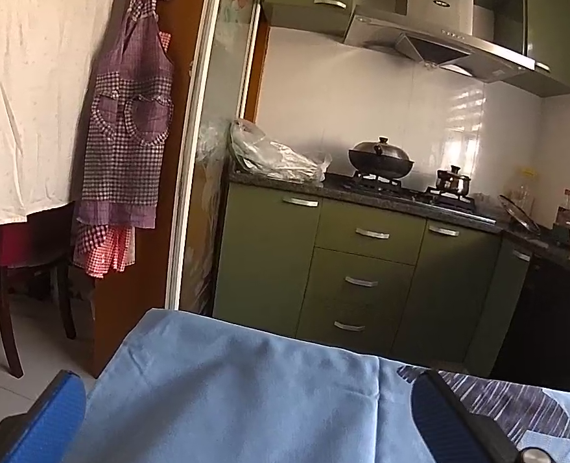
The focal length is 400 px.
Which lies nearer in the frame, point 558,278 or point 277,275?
point 558,278

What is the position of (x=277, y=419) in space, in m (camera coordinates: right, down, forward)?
(-0.004, 0.151, 0.296)

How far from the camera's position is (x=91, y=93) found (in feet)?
3.324

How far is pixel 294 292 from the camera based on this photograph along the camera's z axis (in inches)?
69.01

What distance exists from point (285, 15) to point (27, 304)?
1970mm

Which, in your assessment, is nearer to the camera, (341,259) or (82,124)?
(82,124)

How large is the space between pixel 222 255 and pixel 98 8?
44.74 inches

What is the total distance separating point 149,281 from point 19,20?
2.775ft

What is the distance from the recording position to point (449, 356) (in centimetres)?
177.8

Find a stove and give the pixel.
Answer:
[428, 198]

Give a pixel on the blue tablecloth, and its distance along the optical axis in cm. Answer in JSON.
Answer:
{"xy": [238, 462], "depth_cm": 24.5}

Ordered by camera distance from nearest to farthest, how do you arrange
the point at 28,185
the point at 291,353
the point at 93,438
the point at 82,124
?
the point at 93,438 → the point at 291,353 → the point at 28,185 → the point at 82,124

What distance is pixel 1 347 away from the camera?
131.1 cm

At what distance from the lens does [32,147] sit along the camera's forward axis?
79.2cm

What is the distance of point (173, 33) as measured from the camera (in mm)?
1051

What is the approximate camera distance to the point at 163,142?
107.3cm

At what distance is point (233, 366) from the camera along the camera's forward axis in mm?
354

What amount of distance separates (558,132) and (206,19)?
1.982 metres

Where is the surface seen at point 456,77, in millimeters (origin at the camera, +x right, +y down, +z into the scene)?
(998, -893, 2026)
